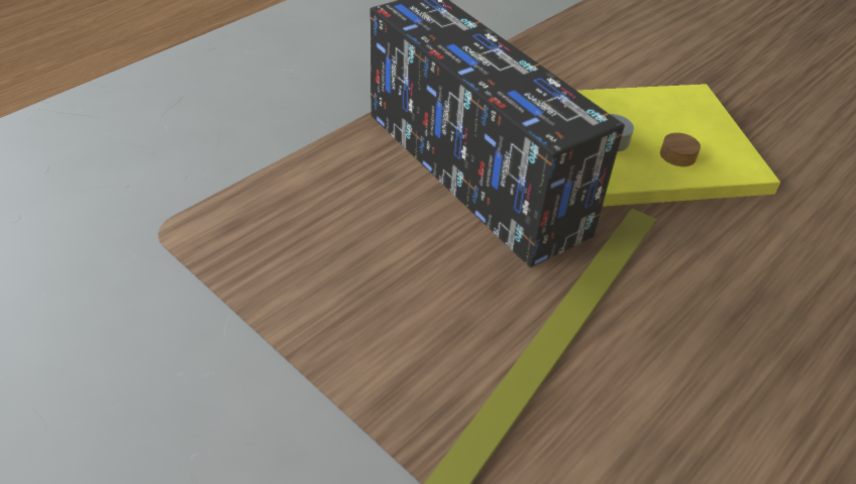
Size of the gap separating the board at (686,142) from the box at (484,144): 1.5 centimetres
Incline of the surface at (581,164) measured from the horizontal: 90 deg
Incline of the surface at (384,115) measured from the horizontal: 90 deg
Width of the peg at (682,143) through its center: 2.2 centimetres
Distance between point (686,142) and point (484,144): 14.3 centimetres
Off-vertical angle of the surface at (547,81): 90 deg
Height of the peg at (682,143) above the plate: 0.9 centimetres
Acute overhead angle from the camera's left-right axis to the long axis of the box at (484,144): 56 deg
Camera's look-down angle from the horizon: 44 deg
